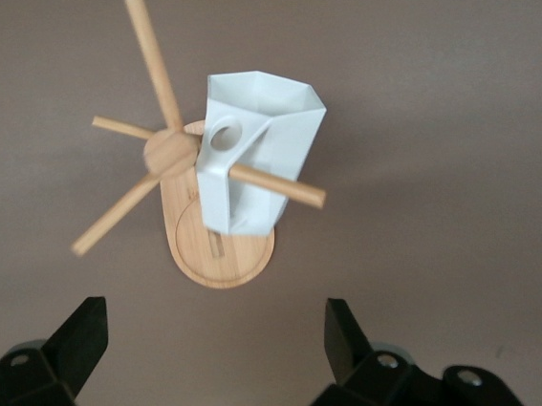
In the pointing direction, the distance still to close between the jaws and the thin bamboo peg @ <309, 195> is 3.6 cm.
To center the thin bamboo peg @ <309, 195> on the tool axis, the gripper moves 4.7 cm right and 5.2 cm up.
